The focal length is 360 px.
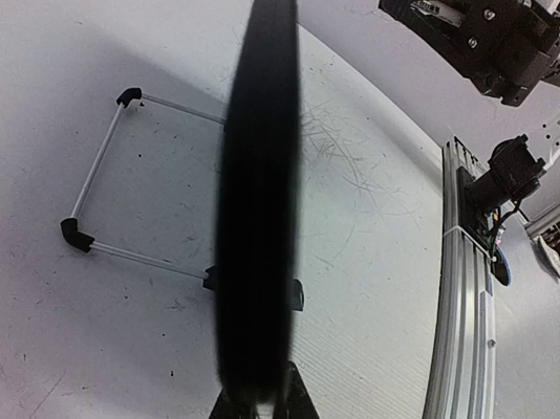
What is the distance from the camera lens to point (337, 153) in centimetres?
43.5

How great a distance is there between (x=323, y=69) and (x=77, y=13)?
39.7 cm

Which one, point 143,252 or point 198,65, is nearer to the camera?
point 143,252

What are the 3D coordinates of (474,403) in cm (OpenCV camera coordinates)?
(20.6, 20.7, 30.3)

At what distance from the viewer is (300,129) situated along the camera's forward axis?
0.422 meters

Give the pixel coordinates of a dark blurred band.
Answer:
(260, 210)

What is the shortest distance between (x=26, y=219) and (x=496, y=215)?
681 mm

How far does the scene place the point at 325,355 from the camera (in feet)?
0.860

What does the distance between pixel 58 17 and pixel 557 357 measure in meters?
0.950

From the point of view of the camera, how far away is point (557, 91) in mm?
548

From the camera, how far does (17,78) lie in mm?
237

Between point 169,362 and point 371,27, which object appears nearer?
point 169,362

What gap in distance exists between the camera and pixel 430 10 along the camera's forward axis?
17.4 cm

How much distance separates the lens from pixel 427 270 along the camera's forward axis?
1.325 ft

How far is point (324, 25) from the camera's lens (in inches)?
25.24

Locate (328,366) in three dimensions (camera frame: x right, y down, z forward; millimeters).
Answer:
(38, 122, 258)

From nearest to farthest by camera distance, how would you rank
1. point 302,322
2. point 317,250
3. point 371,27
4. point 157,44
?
point 302,322, point 317,250, point 157,44, point 371,27

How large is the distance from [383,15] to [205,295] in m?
0.609
